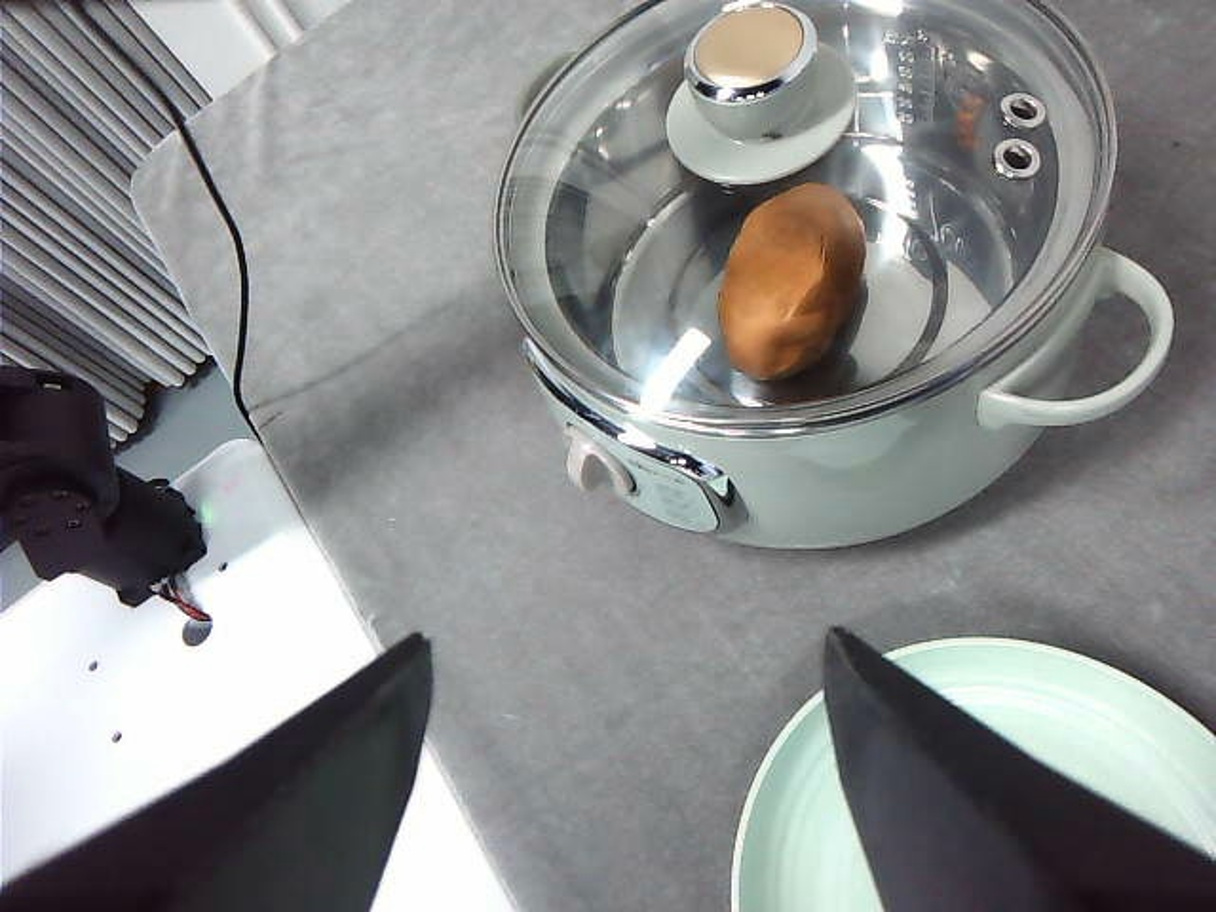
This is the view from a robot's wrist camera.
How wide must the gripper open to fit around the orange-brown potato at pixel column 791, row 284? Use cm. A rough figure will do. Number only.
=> 6
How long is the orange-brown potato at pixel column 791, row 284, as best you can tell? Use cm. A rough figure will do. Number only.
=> 9
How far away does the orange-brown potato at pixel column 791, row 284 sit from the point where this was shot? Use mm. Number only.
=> 361
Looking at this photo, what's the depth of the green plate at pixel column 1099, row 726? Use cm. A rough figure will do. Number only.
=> 34
